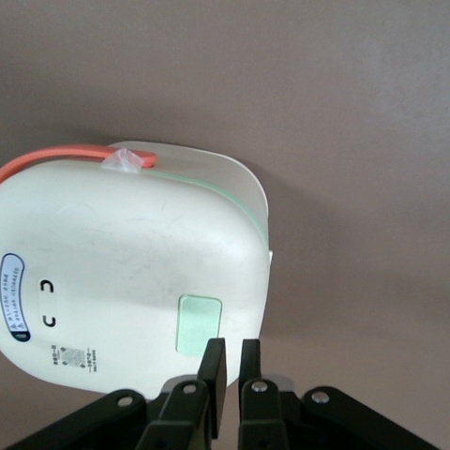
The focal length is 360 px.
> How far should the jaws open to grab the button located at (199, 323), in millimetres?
About 25 millimetres, judging by the image.
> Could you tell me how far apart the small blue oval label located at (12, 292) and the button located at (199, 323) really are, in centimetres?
Around 11.5 centimetres, point to point.
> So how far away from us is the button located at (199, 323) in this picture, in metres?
I'd estimate 0.220 metres.
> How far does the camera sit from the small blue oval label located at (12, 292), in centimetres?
That's 21.8 centimetres.
